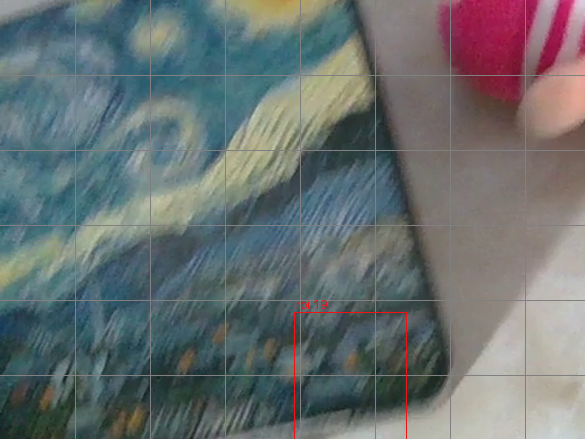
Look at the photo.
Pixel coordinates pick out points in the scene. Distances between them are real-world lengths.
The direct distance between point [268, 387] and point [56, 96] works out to 0.13m.
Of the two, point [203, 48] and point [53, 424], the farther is point [203, 48].
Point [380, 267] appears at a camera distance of 0.18m.
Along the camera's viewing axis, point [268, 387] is 0.17m out.
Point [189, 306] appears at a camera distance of 0.19m.
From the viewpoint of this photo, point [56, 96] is 0.23m away.
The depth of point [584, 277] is 0.24m.
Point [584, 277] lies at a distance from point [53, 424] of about 0.20m.
